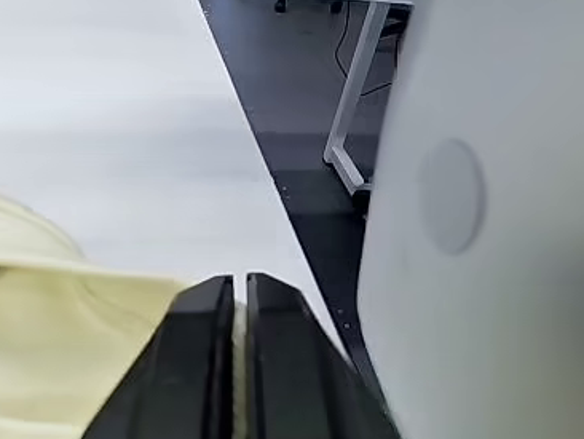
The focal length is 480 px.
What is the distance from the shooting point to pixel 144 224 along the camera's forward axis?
8.79 inches

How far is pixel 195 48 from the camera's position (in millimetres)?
389

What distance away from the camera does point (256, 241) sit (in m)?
0.23

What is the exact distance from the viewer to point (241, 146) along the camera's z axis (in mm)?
292

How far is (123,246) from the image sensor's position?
210mm
